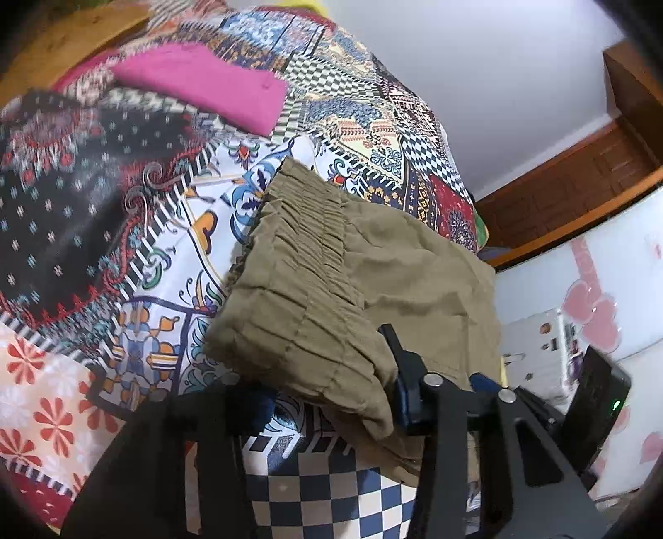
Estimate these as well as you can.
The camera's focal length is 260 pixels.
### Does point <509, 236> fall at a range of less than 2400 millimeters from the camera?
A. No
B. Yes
B

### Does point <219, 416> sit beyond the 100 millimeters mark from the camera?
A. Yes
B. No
B

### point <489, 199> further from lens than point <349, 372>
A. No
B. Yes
B

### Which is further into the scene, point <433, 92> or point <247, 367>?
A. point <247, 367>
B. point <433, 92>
B

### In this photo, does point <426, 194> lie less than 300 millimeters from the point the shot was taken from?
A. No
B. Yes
A

